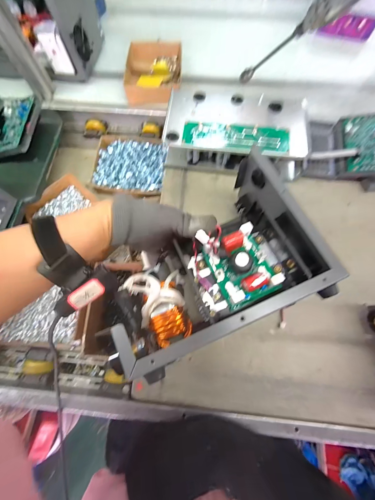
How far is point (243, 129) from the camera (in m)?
0.421
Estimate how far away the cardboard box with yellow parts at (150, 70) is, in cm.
56.1
